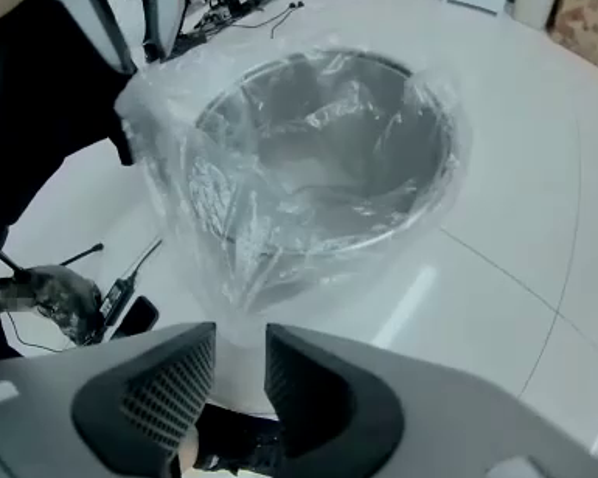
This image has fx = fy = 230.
(1) ok so the surface at (316, 6) and the surface at (166, 51), which one is further away from the camera in this shot
Tell me briefly.
Solution: Farther: the surface at (316, 6)
(2) Distance between the surface at (257, 398) and the surface at (267, 8) please
In cm, please. Tell me briefly.
Solution: Best guess: 170.1 cm.
(3) closest to cam between the surface at (426, 252) and the surface at (267, 8)? Answer in a sentence.
Solution: The surface at (426, 252) is in front.
(4) Which one's further back, the surface at (239, 388) or the surface at (173, 332)? Answer in a sentence.
Solution: The surface at (239, 388) is further.
(5) Are the camera and the surface at (257, 398) separated by more than 60 cm?
Solution: No.
(6) What is the direct line distance between the surface at (239, 388) and the surface at (316, 6) (cm)? Answer in a sentence.
Solution: I get 153.9 cm.
(7) how far is the surface at (426, 252) from the surface at (166, 51) in real life
In cm, please. Tell me briefly.
Solution: Looks like 48.6 cm.
